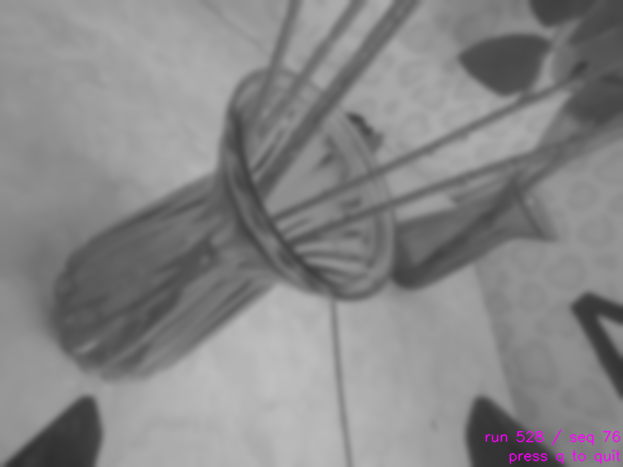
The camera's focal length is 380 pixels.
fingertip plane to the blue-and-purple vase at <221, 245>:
77 mm
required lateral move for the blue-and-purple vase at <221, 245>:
left
